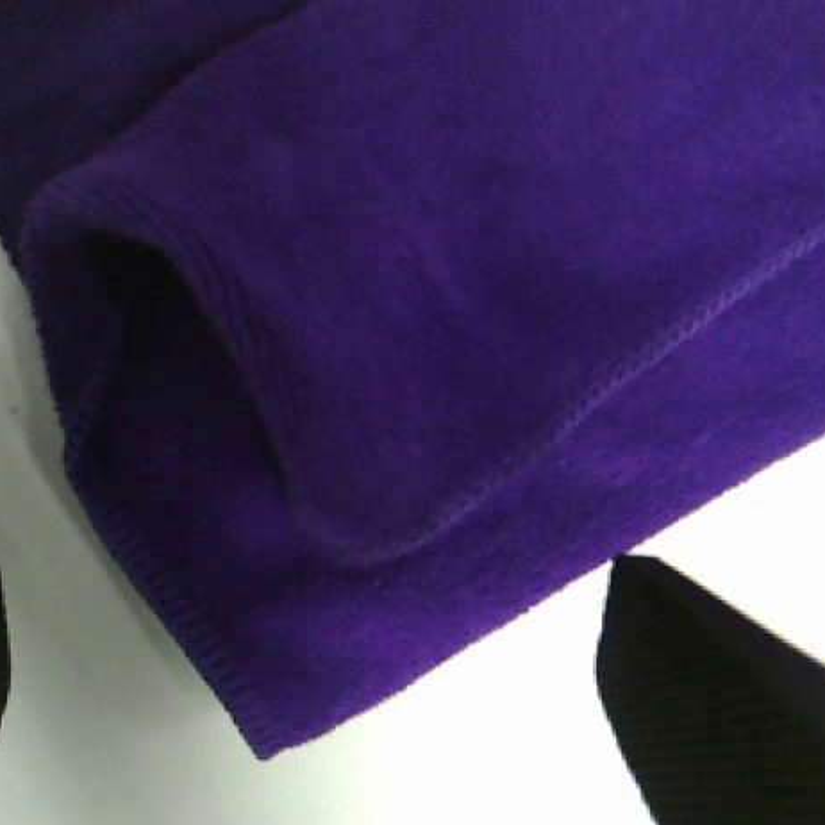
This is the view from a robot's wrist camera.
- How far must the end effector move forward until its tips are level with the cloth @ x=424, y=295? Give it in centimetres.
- about 4.6 centimetres
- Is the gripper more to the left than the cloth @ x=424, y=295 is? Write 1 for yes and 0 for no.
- 1
